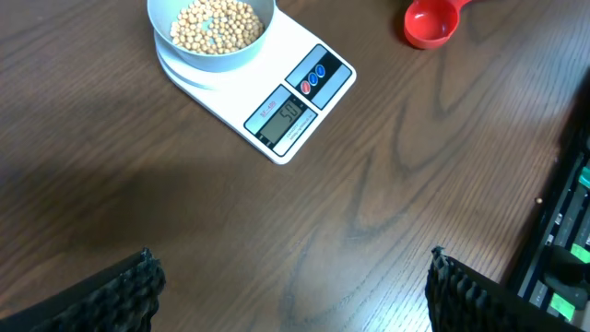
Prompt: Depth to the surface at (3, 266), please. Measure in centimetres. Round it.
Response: The camera is 28 cm from the surface at (3, 266).

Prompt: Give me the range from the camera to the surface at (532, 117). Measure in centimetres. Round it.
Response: That's 40 cm.

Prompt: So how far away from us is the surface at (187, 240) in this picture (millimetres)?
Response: Somewhere near 303 mm.

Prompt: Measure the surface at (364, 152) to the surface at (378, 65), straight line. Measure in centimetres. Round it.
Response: I get 12 cm.

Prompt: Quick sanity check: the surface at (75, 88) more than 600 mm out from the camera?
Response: no

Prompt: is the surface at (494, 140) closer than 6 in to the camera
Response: no

